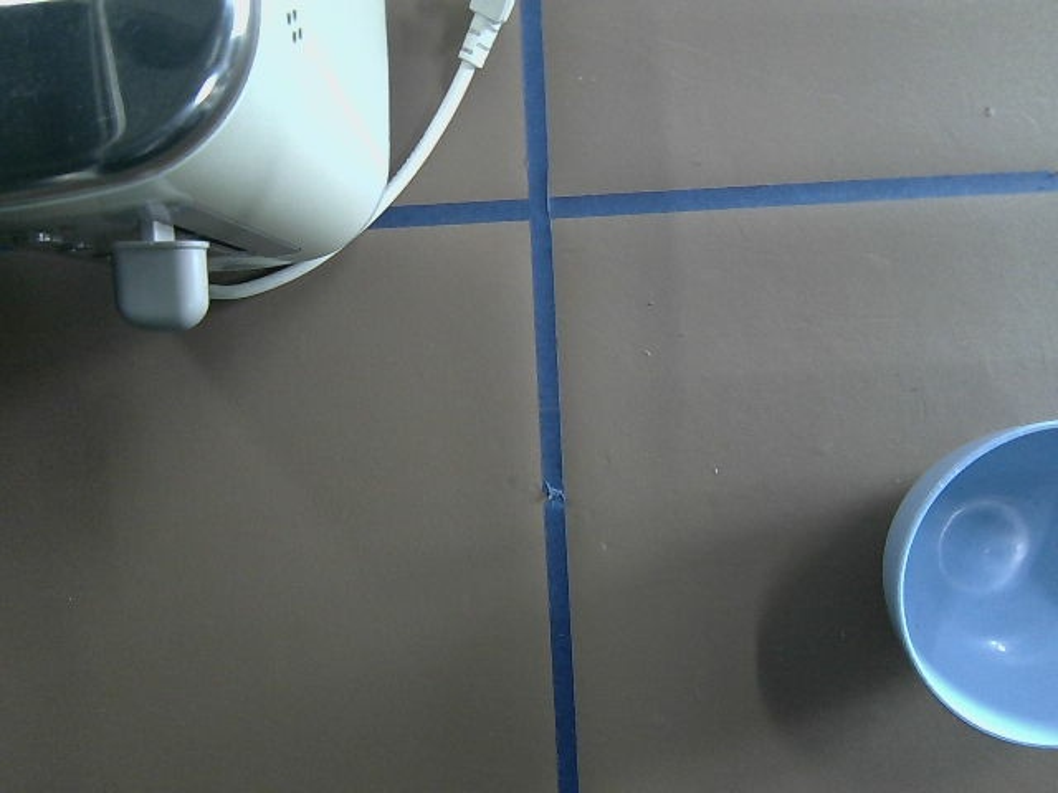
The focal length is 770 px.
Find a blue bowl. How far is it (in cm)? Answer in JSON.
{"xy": [971, 549], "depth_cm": 35.0}
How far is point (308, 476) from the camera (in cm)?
36.1
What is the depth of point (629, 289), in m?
0.35
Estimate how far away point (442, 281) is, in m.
0.35
